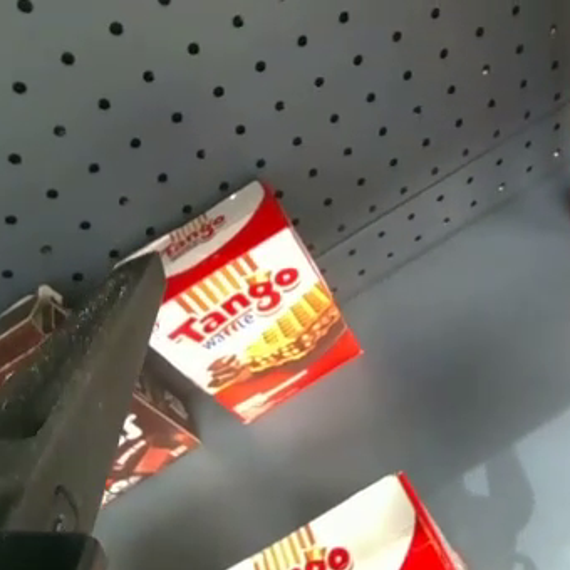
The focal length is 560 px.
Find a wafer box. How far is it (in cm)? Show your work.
Pixel: (250, 310)
Edge pixels: (162, 356), (314, 263)
Apparent span = sqrt((314 - 162)^2 + (356 - 263)^2) = 178 px
Physical span ≈ 9.9 cm
Depth = focal length * physical span / apparent span = 560 * 9.9 / 178 = 31.1 cm
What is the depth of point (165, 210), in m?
0.312
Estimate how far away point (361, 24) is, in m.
0.289
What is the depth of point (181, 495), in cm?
37.5
